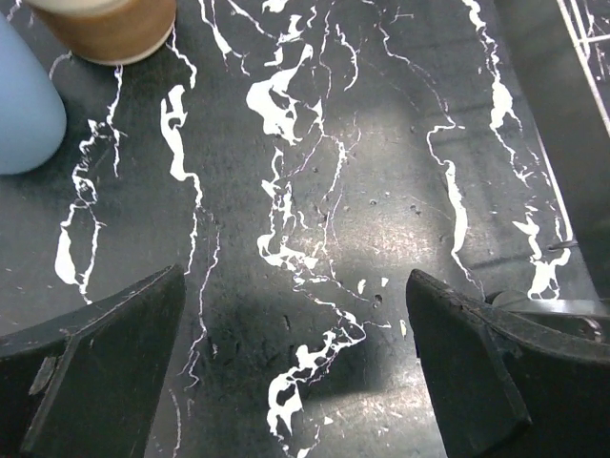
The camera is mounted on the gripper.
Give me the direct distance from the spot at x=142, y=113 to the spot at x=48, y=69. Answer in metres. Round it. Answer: Close to 0.06 metres.
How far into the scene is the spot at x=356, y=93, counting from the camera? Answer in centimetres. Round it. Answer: 20 centimetres from the camera.
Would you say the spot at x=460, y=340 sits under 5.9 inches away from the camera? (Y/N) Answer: Y
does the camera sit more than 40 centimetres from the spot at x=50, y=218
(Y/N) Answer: N
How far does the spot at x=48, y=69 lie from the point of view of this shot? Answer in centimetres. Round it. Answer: I'd estimate 20 centimetres.
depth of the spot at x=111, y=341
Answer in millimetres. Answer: The camera is 92 millimetres from the spot at x=111, y=341.
